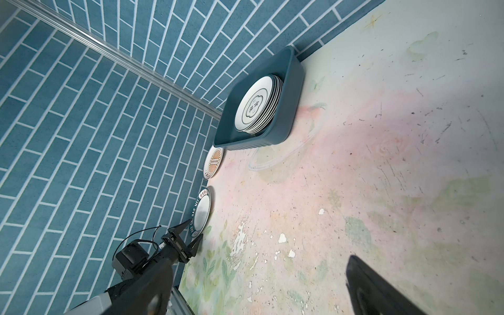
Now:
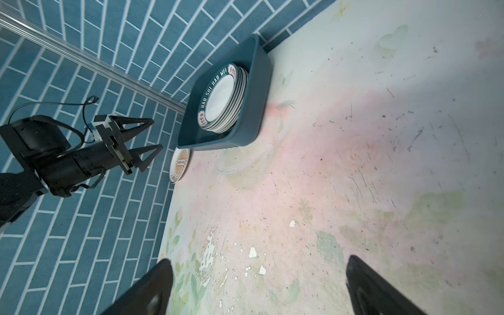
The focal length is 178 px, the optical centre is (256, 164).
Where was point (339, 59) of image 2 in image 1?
[369, 65]
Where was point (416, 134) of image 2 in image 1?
[444, 128]
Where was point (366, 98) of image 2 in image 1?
[395, 98]
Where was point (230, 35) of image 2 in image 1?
[266, 48]
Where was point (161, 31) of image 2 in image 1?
[208, 47]
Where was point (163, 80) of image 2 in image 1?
[204, 88]
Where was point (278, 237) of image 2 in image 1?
[307, 224]
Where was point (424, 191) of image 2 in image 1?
[452, 178]
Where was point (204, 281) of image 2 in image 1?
[235, 265]
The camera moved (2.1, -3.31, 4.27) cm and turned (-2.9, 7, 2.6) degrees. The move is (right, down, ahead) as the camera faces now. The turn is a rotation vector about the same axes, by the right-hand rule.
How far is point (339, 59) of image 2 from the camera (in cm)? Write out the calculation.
Same point in image 1: (369, 65)
Lens distortion: small, but non-square pixels can throw off triangulation
Estimated depth ~ 30.9 cm
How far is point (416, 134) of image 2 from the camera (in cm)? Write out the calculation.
Same point in image 1: (444, 128)
Lens distortion: small
Corrected for the turn = (444, 128) rotated by (2.9, -7, -2.6) degrees = (403, 116)
Disparity in y = 116 - 134 = -18 px
Pixels from centre = 116 - 164 = -48 px
Depth = (focal length * move down - pixels from centre * move ahead) / disparity = (178 * (-3.31) - (-48) * 4.27) / (-18) = (-589.18 - (-204.96)) / (-18) = -384.22 / (-18) = 21.3 cm
